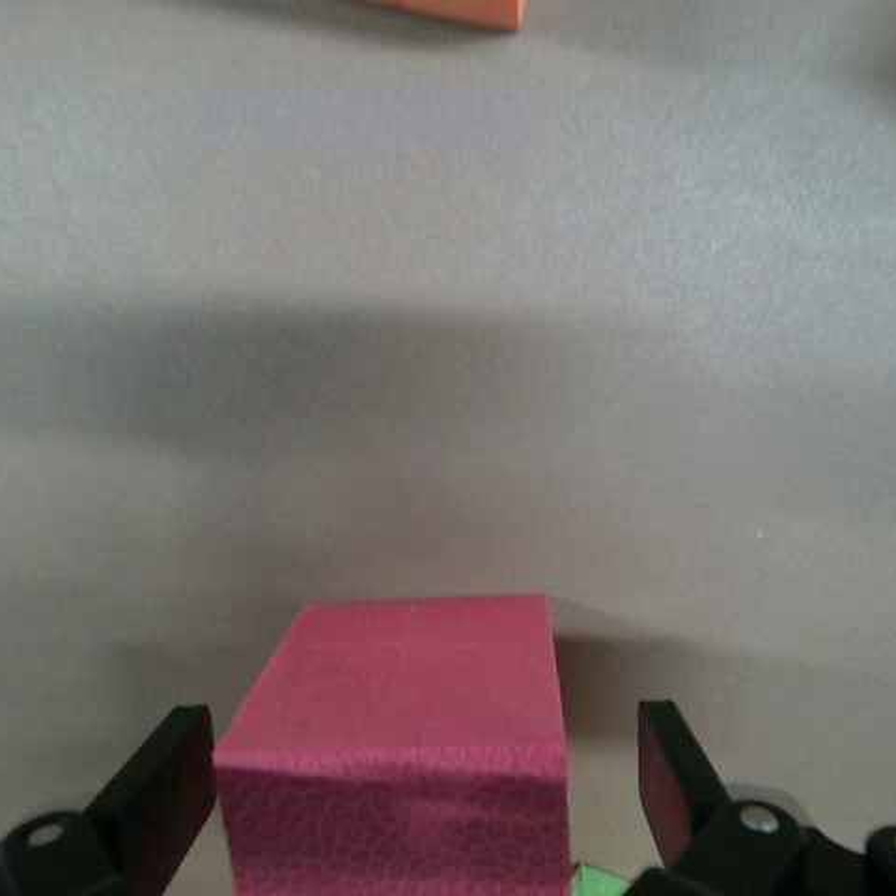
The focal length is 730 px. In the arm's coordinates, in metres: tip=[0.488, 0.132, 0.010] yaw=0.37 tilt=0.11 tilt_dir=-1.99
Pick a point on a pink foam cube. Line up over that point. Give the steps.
Pink foam cube: at (389, 760)
Going straight down, the gripper lands at: (427, 713)
Gap right in the image ≈ 0.000 m
Gap up in the image ≈ 0.019 m (as if seen from straight overhead; perspective puts the point's pixel below the landing spot)
Image right, in the arm's axes = (cos(yaw), sin(yaw)) = (cos(0.37), sin(0.37)) = (0.932, 0.362)
Image up, in the arm's axes = (-sin(yaw), cos(yaw)) = (-0.362, 0.932)
Move = gap right × image right + gap up × image up = 0.000 × (0.932, 0.362) + 0.019 × (-0.362, 0.932) = (-0.007, 0.018) m
Goal = tip + move = (0.488, 0.132) + (-0.007, 0.018) = (0.481, 0.150) m
Distance to move = √((-0.007)² + 0.018²) = 0.019 m
Lined up before the move (within 0.02 m)? 0.019 < 0.02, so yes
